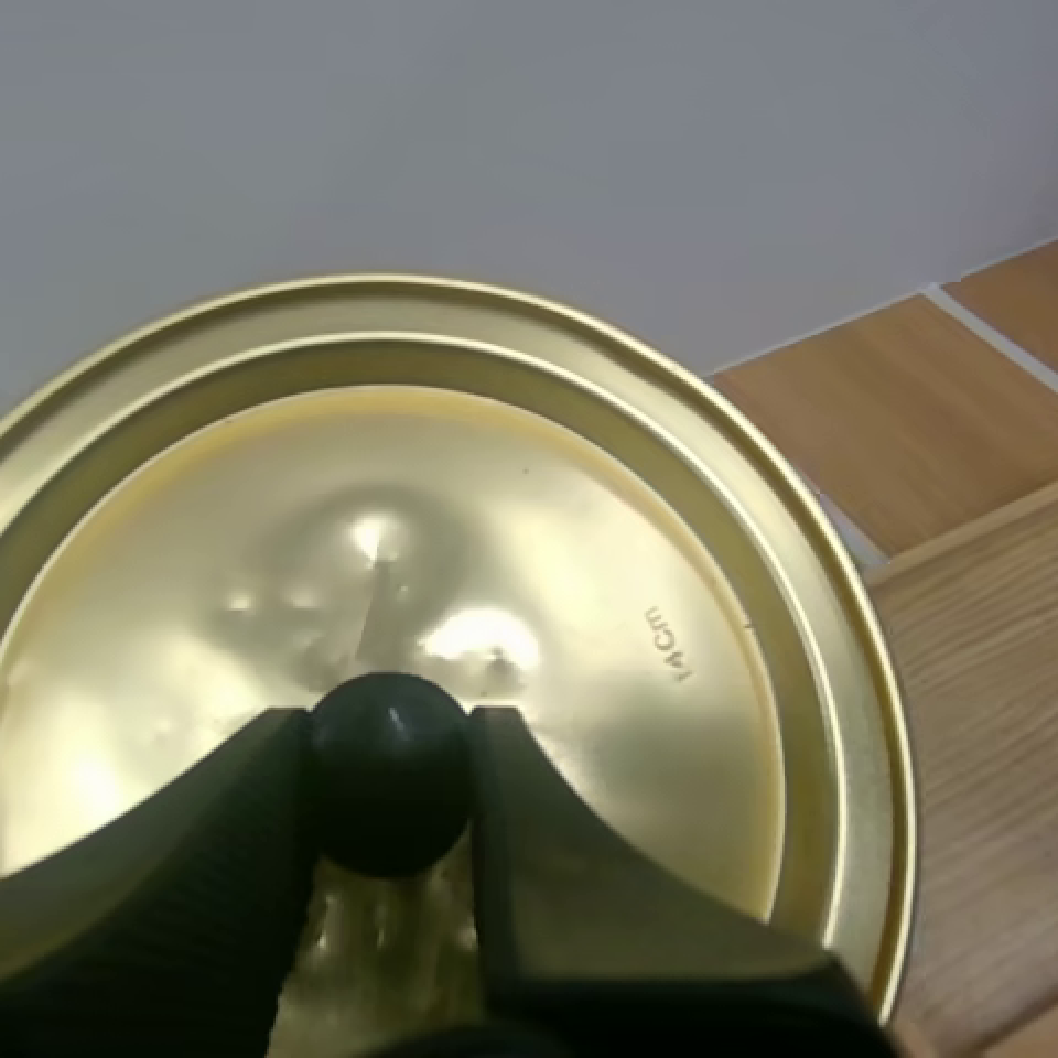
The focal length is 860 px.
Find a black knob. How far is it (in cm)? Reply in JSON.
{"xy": [391, 781], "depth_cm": 11.2}
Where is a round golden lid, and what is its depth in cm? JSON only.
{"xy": [318, 483], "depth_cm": 14.7}
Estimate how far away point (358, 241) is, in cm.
30.5
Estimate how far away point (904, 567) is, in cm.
35.8
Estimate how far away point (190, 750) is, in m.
0.132
